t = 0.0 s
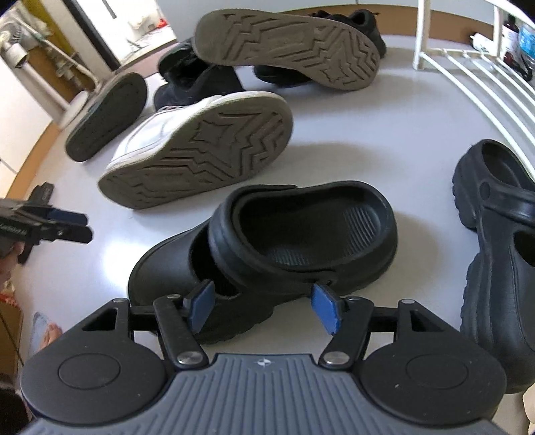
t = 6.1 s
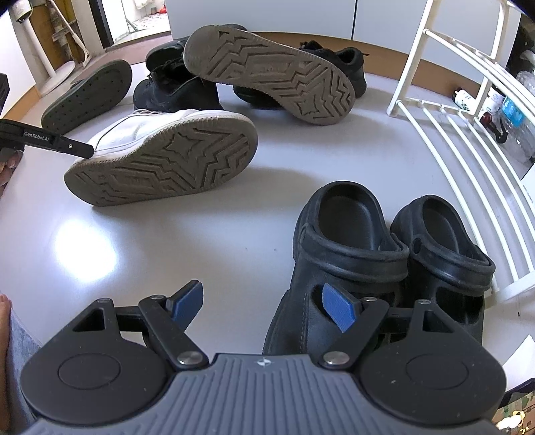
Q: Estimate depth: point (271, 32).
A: about 48.7 cm
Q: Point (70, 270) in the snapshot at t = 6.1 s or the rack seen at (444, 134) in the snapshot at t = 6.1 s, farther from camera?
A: the rack seen at (444, 134) in the snapshot at t = 6.1 s
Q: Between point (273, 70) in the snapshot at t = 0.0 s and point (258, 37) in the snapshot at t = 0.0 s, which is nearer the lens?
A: point (258, 37) in the snapshot at t = 0.0 s
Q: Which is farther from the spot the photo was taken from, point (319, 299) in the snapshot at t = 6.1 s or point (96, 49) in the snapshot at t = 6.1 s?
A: point (96, 49) in the snapshot at t = 6.1 s
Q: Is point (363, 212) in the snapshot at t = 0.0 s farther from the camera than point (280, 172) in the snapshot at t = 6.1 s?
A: no
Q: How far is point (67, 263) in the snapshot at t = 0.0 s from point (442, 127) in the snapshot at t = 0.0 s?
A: about 68.9 cm
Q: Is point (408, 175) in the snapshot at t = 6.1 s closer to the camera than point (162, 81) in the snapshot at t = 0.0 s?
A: yes
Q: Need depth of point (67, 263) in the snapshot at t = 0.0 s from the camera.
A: about 36.9 cm
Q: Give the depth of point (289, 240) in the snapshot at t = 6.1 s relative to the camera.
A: about 29.6 cm
